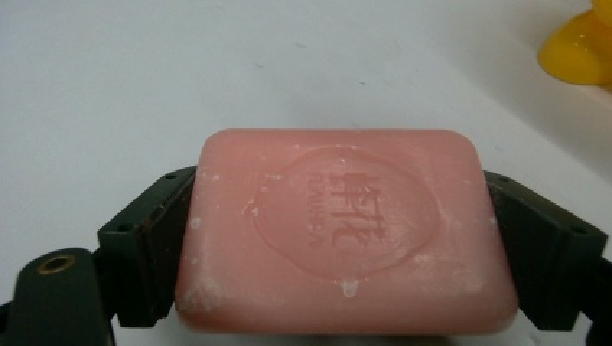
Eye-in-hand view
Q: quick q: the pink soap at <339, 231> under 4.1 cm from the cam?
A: no
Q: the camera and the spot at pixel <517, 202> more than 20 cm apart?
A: no
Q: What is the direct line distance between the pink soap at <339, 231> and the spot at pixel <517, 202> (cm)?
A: 4.2 cm
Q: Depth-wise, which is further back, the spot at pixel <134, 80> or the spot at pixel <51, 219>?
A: the spot at pixel <134, 80>
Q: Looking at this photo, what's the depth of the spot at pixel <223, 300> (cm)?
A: 6.5 cm
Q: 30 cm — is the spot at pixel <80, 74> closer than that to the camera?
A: yes
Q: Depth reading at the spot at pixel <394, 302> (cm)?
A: 6.4 cm
